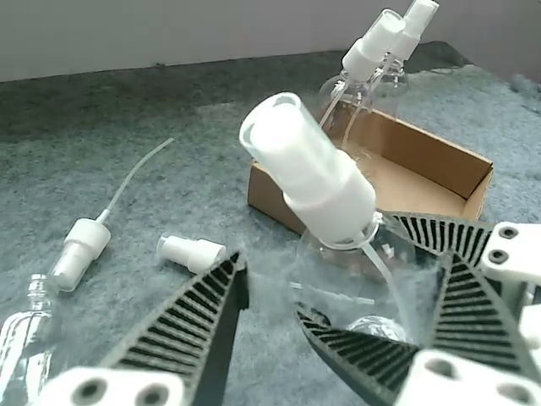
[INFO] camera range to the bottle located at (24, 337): 0.196 m.
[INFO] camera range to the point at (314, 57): 0.541 m.
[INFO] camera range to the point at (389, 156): 0.380 m.
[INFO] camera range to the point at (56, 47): 0.381 m.
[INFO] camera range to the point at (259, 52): 0.510 m.
